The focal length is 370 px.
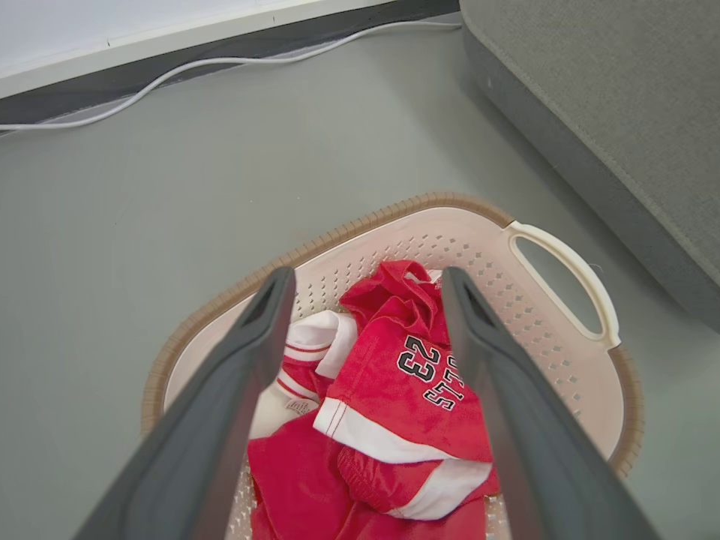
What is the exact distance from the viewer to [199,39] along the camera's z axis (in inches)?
15.66

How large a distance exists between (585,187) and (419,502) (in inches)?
13.40

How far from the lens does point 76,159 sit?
1.146 feet

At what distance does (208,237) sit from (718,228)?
0.435 m

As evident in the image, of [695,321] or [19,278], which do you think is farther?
[695,321]

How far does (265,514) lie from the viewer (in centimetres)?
23.8

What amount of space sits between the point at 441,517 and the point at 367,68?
491 millimetres

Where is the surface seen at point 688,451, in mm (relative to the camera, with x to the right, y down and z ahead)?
(311, 172, 342)

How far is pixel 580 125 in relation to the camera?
0.342 meters

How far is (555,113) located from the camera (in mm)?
358

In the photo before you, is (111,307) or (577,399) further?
(111,307)

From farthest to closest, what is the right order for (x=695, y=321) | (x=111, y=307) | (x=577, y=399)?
(x=695, y=321) → (x=111, y=307) → (x=577, y=399)

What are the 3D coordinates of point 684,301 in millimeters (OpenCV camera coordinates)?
(315, 31, 352)

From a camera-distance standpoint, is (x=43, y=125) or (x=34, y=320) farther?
(x=43, y=125)

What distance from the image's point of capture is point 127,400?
28.5cm

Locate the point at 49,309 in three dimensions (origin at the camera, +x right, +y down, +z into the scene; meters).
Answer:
(-0.259, 0.033, 0.297)

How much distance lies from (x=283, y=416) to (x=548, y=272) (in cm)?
30.2

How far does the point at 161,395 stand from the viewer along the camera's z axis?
0.584 feet

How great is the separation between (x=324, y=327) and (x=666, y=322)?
1.241 ft

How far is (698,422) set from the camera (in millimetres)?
354

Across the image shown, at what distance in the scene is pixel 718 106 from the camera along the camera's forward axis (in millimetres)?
253

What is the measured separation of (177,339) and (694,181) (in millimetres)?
389

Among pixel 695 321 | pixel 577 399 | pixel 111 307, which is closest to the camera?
pixel 577 399
